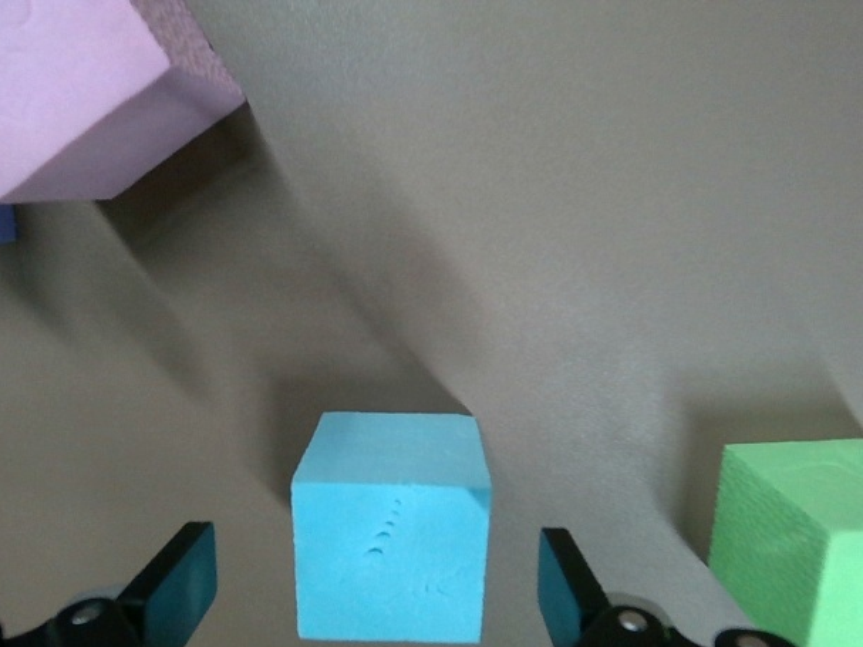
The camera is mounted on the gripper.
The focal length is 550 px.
When handing tools across in bottom-to-top image order, which of the pink block seen at (77,93) or the light blue matte foam cube seen at (390,489) passes over first?

the light blue matte foam cube

Turn the image a quarter turn anticlockwise: which of the pink block seen at (77,93) or the light blue matte foam cube seen at (390,489) is then nearer the right-hand edge?

the light blue matte foam cube

If the green cube seen at (788,515) is to end up where the pink block seen at (77,93) is now, must it go right or left in the camera view?

left

Would tapping the pink block seen at (77,93) from the left move it closer to the middle of the image?

yes

Interpolating halfway from the light blue matte foam cube seen at (390,489) toward the green cube seen at (788,515), is the new point to the left or right of where you started?

right

